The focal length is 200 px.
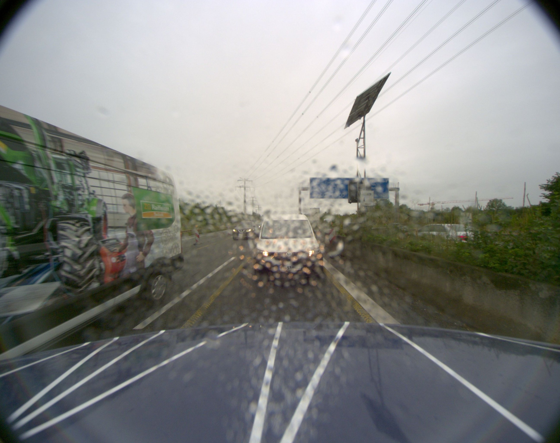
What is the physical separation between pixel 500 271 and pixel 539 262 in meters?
0.35

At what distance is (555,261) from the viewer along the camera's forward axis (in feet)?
7.29

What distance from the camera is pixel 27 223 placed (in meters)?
1.83

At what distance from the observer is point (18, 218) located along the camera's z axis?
5.85 ft

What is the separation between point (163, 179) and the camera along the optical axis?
4213 millimetres

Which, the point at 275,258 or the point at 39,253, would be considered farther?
the point at 275,258

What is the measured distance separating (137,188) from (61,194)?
121 cm

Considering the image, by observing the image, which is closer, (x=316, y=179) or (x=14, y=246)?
(x=14, y=246)

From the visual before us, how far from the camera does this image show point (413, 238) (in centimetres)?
616

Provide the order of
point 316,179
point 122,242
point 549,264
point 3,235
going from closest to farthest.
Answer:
point 3,235 → point 549,264 → point 122,242 → point 316,179

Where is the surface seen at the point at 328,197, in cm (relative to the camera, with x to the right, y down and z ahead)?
(961, -520, 3975)

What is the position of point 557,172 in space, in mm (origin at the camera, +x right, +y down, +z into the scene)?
(37198, -6842, 26491)

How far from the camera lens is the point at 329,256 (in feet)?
27.0

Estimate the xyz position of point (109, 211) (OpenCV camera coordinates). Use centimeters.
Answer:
(-239, -16, 273)

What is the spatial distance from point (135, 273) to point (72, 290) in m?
0.96

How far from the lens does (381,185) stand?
39.7 meters

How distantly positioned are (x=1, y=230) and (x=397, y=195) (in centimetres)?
4717

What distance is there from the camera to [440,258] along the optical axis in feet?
13.2

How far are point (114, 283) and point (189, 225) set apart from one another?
36052mm

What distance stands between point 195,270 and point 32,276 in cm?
553

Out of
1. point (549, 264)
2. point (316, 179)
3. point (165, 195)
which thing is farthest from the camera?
point (316, 179)

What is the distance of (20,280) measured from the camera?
174cm
